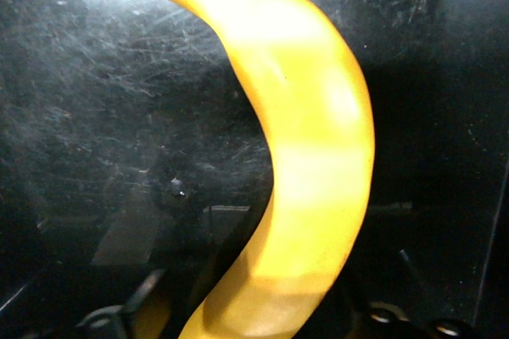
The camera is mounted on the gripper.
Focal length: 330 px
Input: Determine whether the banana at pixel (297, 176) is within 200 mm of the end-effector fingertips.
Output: yes
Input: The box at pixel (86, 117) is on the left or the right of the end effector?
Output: left
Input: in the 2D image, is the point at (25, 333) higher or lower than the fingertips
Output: lower
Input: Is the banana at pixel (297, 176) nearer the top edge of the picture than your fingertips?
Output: yes
